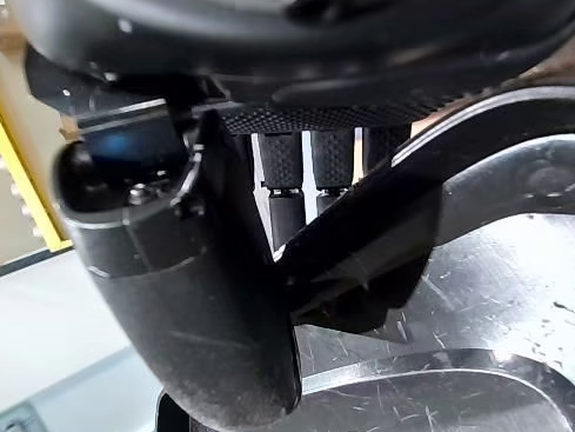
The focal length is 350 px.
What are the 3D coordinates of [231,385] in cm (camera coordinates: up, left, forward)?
(-3.8, 1.3, 7.7)

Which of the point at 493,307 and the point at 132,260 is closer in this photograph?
the point at 132,260

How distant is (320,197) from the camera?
145 millimetres

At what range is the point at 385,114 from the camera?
0.252 feet

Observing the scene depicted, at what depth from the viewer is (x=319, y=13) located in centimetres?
4.6

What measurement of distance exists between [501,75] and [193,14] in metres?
0.05

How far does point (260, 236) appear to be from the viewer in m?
0.08

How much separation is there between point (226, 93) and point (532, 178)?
3.13 inches

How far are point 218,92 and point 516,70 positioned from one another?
0.05 meters

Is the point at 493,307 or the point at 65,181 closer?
the point at 65,181

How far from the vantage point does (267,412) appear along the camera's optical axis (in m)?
0.08

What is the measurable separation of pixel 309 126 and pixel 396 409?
3.85 inches

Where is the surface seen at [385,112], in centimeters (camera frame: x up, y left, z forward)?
(2.2, -2.1, 7.6)

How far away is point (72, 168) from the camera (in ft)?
0.20

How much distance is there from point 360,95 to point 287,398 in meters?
0.07

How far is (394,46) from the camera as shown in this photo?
5.2cm

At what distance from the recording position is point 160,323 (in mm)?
66

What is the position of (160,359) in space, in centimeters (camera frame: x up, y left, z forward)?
(-3.0, 2.6, 7.2)

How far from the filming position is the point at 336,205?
0.271 feet

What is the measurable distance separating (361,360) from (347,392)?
0.01 meters

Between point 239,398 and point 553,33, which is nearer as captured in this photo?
point 553,33
